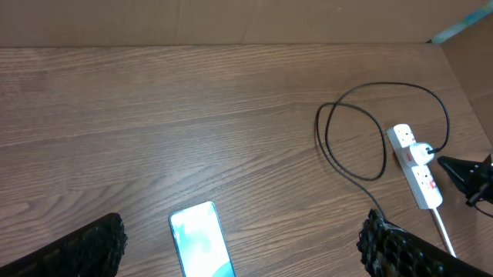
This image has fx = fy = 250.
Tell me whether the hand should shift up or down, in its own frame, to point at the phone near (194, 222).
down
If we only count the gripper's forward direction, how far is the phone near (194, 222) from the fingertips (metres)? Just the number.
0.236
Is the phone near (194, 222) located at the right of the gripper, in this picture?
no
